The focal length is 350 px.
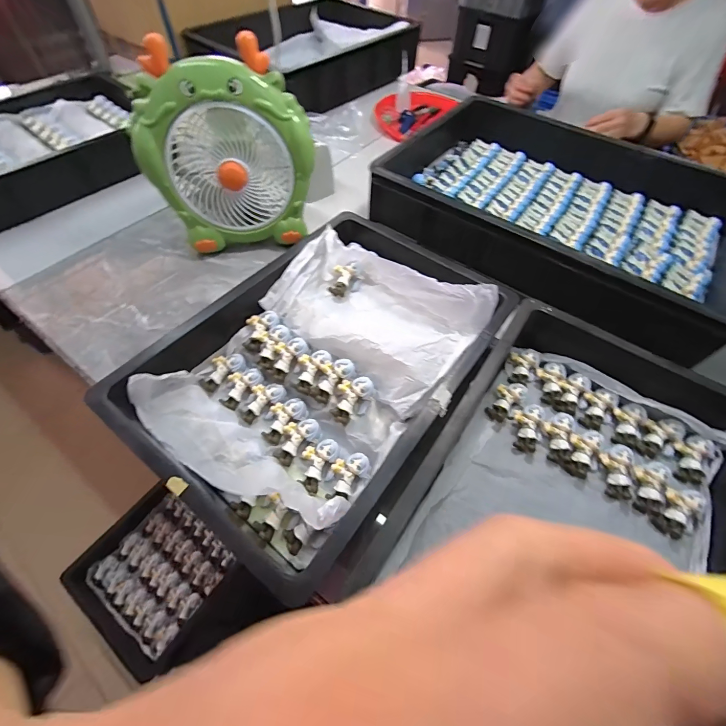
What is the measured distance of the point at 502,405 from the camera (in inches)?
18.08

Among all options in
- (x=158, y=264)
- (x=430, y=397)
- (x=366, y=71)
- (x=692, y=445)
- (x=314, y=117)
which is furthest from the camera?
(x=366, y=71)

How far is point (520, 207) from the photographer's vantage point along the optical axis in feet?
2.160

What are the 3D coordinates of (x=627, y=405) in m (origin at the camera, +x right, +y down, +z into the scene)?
(0.352, 0.057, 0.463)

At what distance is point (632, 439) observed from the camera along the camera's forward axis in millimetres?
438

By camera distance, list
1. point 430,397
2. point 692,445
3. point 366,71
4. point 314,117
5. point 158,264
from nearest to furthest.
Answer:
point 430,397 → point 692,445 → point 158,264 → point 314,117 → point 366,71

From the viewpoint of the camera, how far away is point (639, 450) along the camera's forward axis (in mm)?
438

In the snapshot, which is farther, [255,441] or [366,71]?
[366,71]

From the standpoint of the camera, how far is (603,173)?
0.716m

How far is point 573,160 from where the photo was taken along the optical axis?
733mm

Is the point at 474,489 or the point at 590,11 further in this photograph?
the point at 590,11

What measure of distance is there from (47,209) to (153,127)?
0.453 meters

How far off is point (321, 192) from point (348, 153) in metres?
0.197

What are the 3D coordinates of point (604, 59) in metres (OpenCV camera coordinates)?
(0.653, -0.820, 0.941)

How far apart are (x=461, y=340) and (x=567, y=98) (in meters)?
1.086

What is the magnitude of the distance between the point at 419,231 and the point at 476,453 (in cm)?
40.1

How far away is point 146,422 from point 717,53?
137.5cm

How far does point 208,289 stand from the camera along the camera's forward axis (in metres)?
0.594

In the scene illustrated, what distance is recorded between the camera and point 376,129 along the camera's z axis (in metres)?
0.917

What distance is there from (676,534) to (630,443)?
0.343ft

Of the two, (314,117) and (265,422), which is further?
(314,117)

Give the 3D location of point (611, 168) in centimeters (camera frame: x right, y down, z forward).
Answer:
(50.5, -39.5, 70.7)

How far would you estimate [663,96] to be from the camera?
0.896m
